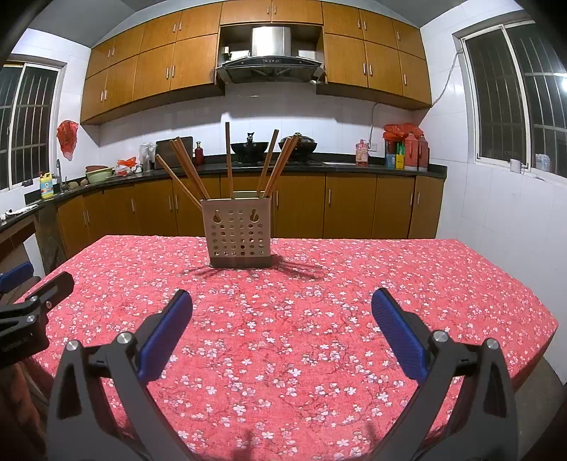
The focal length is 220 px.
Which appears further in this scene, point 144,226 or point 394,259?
point 144,226

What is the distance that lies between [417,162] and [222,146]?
1.883 metres

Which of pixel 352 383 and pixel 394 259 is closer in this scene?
pixel 352 383

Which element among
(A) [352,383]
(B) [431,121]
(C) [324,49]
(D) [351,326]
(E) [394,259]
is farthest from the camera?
(B) [431,121]

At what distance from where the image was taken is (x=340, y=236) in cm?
168.4

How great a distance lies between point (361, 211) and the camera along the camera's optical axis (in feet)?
5.322

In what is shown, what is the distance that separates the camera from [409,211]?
1643 mm

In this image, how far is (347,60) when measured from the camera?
1.379m

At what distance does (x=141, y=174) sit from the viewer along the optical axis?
1.611 metres

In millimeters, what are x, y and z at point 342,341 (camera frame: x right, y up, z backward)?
(78, -143, -249)

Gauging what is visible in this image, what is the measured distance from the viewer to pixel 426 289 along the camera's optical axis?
34.0 cm

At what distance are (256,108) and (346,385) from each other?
7.023 ft

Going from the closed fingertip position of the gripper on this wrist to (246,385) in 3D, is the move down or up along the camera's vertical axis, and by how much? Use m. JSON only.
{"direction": "down", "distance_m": 0.128}

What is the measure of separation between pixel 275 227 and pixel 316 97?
53.05 inches

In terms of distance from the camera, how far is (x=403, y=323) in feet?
0.259

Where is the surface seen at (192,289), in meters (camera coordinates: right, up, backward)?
(-0.159, -0.103, -0.354)

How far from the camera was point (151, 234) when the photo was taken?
1582 mm

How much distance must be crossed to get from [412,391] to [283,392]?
0.145 m

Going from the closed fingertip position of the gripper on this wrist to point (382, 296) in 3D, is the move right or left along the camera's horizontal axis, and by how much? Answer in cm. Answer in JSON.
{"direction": "right", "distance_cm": 5.1}

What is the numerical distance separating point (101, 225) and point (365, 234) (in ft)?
7.436

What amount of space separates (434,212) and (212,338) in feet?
6.818

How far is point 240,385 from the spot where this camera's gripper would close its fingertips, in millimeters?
148

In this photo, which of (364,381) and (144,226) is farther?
(144,226)

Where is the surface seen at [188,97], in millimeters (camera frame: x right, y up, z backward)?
(-904, 1282, -1665)

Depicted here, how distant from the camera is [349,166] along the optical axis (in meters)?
1.623

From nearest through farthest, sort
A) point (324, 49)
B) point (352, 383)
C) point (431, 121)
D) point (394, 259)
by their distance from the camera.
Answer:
point (352, 383), point (394, 259), point (324, 49), point (431, 121)

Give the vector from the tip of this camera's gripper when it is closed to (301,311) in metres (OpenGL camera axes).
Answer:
(0.026, -0.084, -0.180)
